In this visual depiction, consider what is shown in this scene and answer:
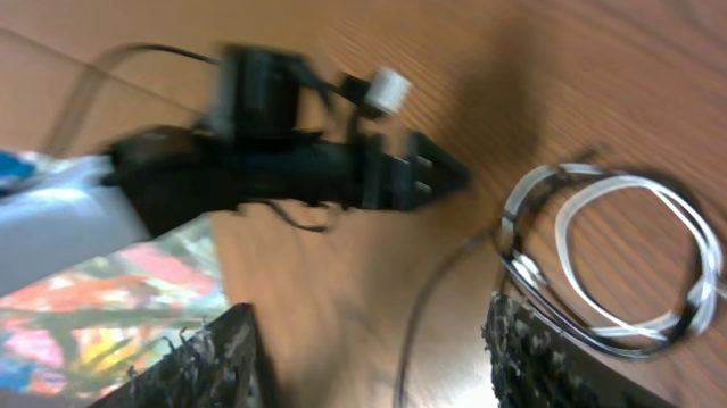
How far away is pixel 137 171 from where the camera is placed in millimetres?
233

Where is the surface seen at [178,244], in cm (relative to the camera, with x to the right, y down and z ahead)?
(-48.8, 10.8, 96.5)

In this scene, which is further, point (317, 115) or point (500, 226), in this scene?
point (317, 115)

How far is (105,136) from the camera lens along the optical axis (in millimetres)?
709

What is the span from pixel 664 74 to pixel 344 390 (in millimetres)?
447

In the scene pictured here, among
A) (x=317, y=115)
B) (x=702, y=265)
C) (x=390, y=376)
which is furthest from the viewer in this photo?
(x=317, y=115)

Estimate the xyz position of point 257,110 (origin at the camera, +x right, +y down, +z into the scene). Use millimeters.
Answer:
(-78, -69, 271)

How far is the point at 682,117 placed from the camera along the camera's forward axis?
28.4 centimetres

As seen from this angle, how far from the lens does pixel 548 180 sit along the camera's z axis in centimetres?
34.1

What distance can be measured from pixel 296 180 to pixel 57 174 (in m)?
0.161

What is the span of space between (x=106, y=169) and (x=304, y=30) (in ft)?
1.944

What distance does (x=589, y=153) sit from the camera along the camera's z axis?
322mm

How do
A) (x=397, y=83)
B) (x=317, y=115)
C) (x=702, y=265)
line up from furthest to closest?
(x=317, y=115)
(x=397, y=83)
(x=702, y=265)

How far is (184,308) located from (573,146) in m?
1.152

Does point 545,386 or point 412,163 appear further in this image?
point 412,163

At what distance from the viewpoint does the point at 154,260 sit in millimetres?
963

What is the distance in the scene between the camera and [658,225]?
0.276 m

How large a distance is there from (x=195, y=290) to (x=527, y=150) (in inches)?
41.00

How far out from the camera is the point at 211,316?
3.969 feet

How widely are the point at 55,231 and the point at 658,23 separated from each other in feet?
1.562

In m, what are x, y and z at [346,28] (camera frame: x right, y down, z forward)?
(-0.030, -0.309, 0.647)

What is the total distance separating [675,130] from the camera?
284 millimetres

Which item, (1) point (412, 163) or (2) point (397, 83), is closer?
(1) point (412, 163)
